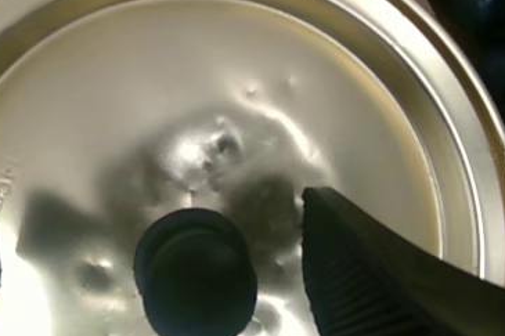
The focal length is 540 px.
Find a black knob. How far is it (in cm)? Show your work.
Position in the image: (195, 277)
Edges: (141, 296), (252, 262)
Size in pixels = √((252 − 141)² + (296 − 262)²) = 116 px
True size ≈ 2.3 cm
Depth = focal length × true size / size in pixels = 540 × 2.3 / 116 = 10.7 cm
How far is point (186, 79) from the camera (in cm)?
14.0
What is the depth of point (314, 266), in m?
0.12
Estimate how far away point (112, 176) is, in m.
0.14
